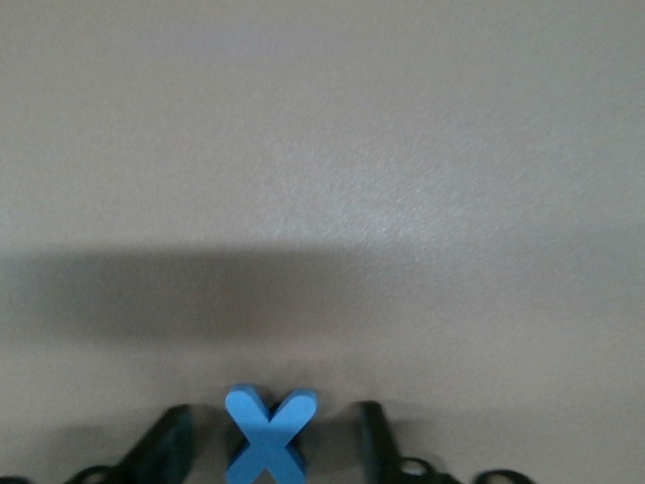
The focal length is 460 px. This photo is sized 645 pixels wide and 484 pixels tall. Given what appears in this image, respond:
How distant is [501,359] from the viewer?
15.2 cm

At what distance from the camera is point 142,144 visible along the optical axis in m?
0.145

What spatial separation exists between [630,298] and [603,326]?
13 millimetres

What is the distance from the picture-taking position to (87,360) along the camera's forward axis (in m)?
0.142

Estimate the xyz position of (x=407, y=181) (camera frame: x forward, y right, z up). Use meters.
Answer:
(0.150, 0.027, 0.019)

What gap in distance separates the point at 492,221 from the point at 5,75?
16.3 cm

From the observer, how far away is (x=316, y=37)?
149 millimetres

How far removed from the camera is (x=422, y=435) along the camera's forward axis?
0.149 m

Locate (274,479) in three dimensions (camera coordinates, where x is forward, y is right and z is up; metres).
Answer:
(0.147, -0.016, -0.077)

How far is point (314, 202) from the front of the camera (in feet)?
0.486

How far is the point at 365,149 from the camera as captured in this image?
15.0 centimetres

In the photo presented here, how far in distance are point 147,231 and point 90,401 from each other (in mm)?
57

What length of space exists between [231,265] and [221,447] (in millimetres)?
59

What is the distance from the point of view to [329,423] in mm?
148

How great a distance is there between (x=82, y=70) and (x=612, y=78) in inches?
6.76

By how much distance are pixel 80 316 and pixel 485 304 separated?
130 millimetres

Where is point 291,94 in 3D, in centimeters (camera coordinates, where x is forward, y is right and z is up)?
(14.8, -1.0, 4.7)

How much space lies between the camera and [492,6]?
0.503 feet
